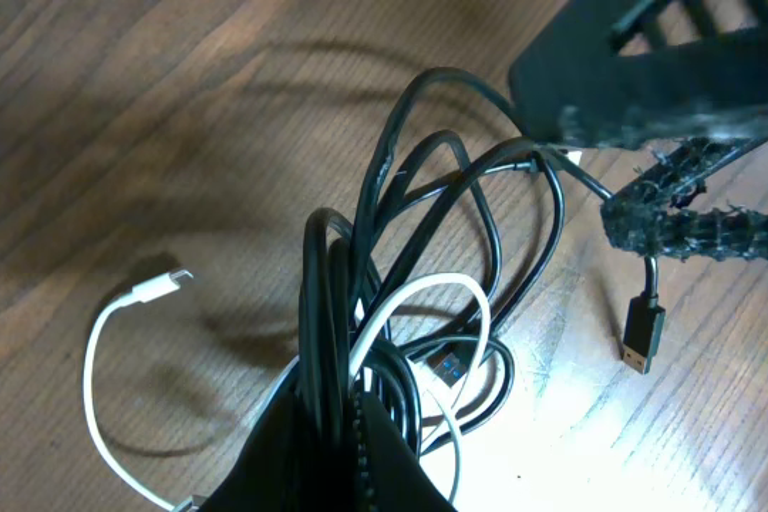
The image puts the black USB plug @ <646, 313> at a depth of 9.2 inches.
The true length of the black USB plug @ <646, 313>, not its pixel size, is 1.5 inches.
